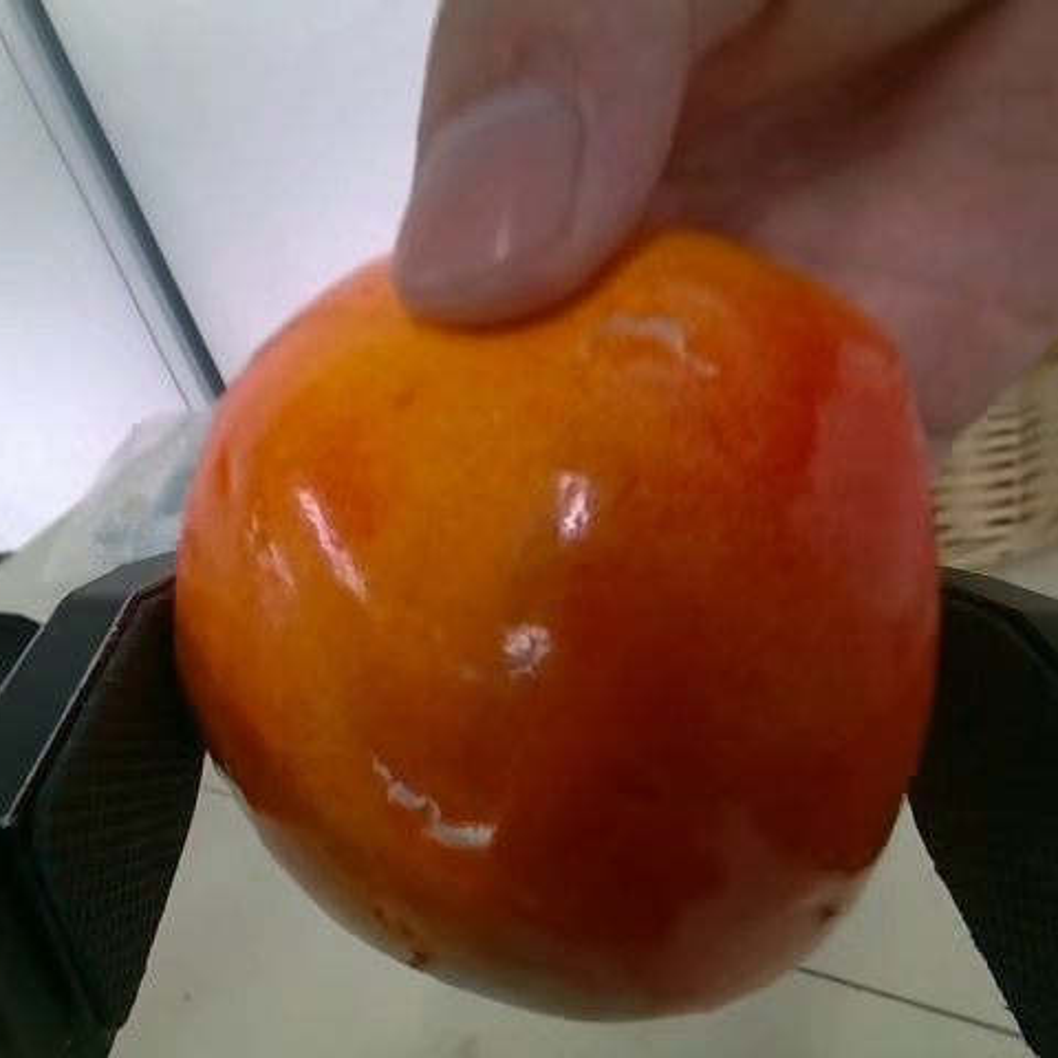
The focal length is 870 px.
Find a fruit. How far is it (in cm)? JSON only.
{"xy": [556, 642], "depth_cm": 6.1}
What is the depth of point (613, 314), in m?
0.064
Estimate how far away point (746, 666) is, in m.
0.061
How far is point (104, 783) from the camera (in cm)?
6.6
